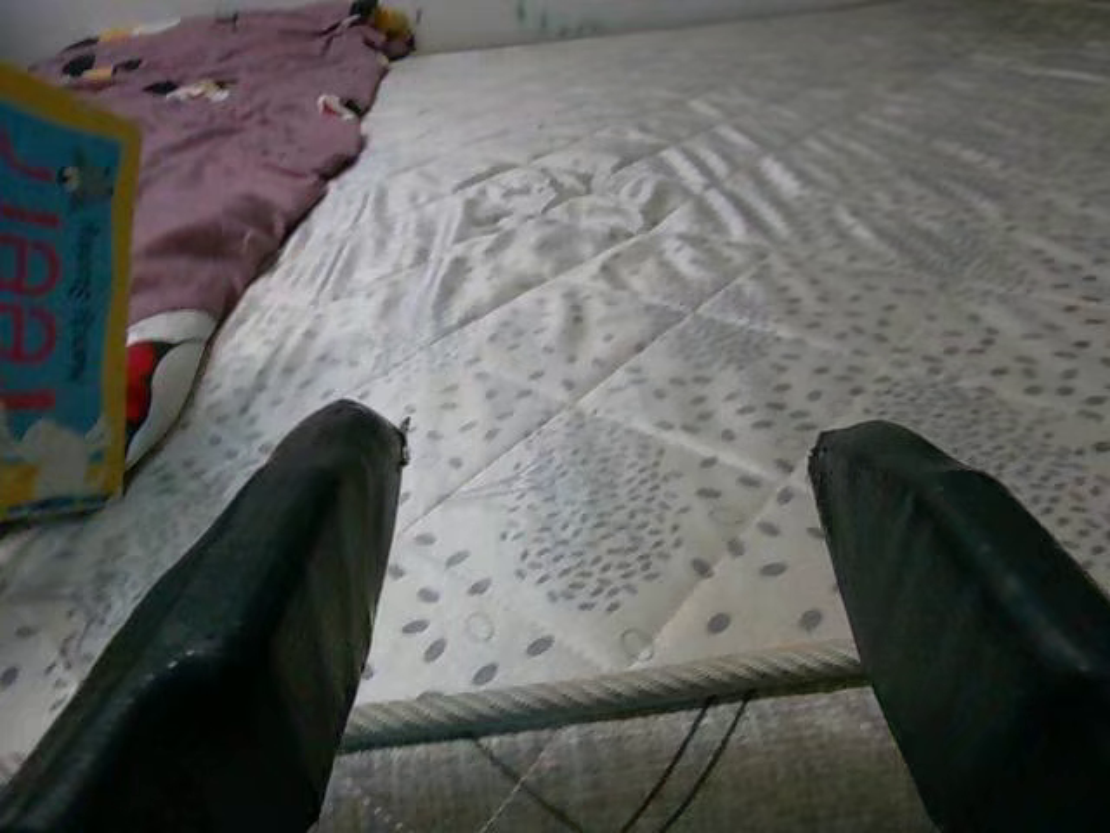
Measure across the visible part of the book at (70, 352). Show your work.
Physical size ~ 17.3 cm
Endpoints: (70, 94), (70, 512)
Apparent size = 512 - 94 = 418 px
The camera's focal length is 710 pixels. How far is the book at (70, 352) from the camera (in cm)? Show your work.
Depth = focal length * physical size / apparent size = 710 * 17.3 / 418 = 29.4 cm
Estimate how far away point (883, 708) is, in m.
0.085
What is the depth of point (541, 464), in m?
0.290
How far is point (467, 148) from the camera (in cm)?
72.5
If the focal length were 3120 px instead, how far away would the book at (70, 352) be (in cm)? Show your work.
Depth = focal length * physical size / apparent size = 3120 * 17.3 / 418 = 129.1 cm
